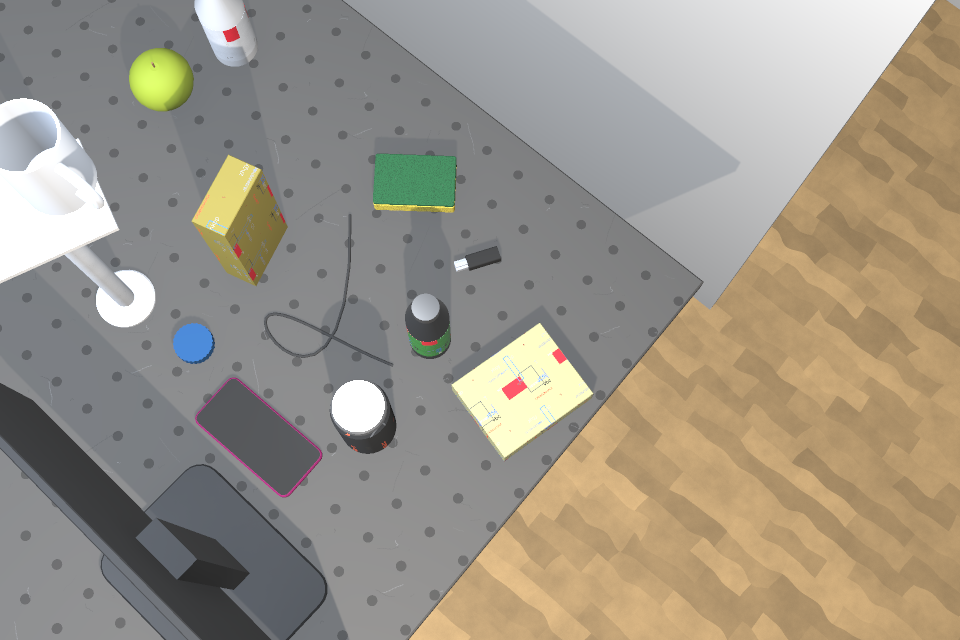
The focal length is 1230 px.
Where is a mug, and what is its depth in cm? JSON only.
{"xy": [32, 147], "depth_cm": 114.9}
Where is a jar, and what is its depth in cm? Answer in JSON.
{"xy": [363, 416], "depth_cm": 129.4}
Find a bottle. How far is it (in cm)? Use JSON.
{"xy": [428, 326], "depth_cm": 132.9}
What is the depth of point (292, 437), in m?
1.414
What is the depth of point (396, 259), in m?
1.477
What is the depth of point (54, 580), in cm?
138.1
